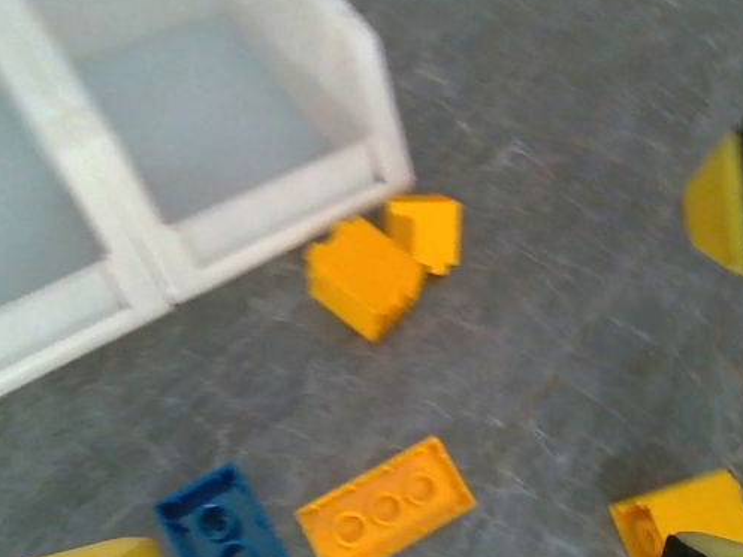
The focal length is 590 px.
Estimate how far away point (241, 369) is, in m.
0.258
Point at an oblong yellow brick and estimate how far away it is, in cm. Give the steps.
Location: (384, 509)
Endpoints: (313, 552), (458, 469)
Size in pixels = √((458 − 313)² + (552 − 469)²) = 167 px
Physical size ≈ 6.5 cm
Depth = focal length × physical size ÷ size in pixels = 590 × 6.5 ÷ 167 = 23.0 cm
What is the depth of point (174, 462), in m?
0.240
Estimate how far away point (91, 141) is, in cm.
20.3
